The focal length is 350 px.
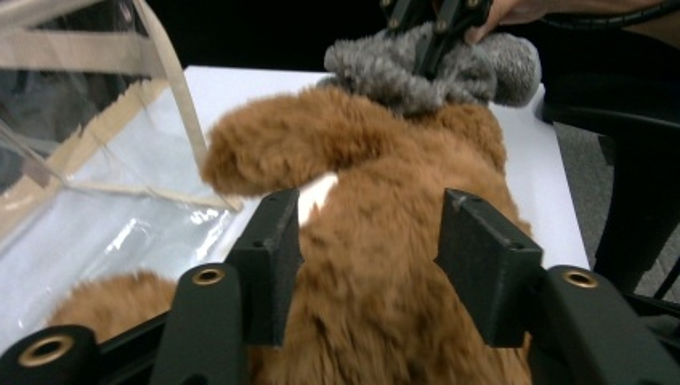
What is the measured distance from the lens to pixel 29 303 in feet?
0.901

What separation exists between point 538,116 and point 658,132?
0.339 feet

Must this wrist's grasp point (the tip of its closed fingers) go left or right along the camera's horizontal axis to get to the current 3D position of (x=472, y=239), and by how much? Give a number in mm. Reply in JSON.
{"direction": "right", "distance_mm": 23}

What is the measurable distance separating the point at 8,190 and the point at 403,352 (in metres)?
0.410

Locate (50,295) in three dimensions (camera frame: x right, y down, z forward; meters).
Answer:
(-0.233, 0.083, 0.278)

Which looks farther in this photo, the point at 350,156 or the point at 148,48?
the point at 148,48

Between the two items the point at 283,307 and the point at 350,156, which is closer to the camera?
the point at 283,307

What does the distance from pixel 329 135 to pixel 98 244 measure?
10.10 inches

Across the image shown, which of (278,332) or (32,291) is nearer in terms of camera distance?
(278,332)

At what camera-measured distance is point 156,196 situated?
1.128 feet

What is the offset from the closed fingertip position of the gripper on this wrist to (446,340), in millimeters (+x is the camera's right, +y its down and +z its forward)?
(29, 47, 13)

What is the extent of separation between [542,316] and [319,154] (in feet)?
0.446

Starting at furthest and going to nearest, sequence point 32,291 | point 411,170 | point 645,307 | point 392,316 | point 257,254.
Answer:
point 645,307
point 32,291
point 411,170
point 392,316
point 257,254

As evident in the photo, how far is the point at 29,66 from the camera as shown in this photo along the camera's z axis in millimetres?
250

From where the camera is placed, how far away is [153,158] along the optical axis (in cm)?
38.5

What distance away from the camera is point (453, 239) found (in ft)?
0.314

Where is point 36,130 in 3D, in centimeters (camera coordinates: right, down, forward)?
(-27.3, -5.6, 31.0)

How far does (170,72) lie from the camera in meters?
0.212

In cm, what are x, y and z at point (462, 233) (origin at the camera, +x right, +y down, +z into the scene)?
(3.2, 1.1, 9.0)

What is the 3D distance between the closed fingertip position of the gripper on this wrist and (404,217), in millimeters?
44

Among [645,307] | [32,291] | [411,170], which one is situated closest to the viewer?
[411,170]

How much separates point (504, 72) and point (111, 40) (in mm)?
260

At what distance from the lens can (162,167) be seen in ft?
1.224

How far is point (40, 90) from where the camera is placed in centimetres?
27.2

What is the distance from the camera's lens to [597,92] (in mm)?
354

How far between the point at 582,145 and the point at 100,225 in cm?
152.5

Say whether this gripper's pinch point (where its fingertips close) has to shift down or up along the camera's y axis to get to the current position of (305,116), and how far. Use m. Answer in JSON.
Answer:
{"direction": "up", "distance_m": 0.049}
